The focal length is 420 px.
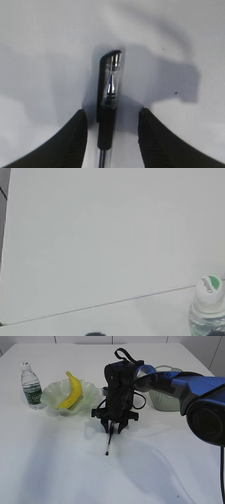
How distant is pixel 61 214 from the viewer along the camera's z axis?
2.870 feet

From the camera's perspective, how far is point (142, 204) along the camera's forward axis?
0.840 m

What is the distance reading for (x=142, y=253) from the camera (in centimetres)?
76.0

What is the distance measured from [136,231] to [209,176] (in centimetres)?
20.1

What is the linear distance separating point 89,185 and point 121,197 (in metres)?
0.089

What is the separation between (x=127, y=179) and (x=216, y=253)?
0.283 metres

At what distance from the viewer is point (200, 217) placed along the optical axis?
783mm

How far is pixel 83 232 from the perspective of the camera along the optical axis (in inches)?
32.61

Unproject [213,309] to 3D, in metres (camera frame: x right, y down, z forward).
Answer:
(0.120, 0.068, 0.487)

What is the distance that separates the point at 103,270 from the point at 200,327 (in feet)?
0.914

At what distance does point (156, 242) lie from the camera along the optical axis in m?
0.767

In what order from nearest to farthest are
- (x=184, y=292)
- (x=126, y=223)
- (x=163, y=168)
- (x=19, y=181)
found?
1. (x=184, y=292)
2. (x=126, y=223)
3. (x=163, y=168)
4. (x=19, y=181)

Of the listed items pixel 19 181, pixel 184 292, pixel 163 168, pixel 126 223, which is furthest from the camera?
pixel 19 181

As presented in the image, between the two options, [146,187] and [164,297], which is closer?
[164,297]

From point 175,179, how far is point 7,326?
0.438m

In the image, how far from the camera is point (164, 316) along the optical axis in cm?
66.4

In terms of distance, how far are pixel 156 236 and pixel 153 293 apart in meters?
0.127

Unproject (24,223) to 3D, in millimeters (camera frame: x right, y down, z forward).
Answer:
(-179, -59, 883)

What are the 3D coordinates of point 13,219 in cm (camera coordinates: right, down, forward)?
(-20.7, -6.9, 90.1)

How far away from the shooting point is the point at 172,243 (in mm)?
756

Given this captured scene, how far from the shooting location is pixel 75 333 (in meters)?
0.684

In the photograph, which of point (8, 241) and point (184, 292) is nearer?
point (184, 292)
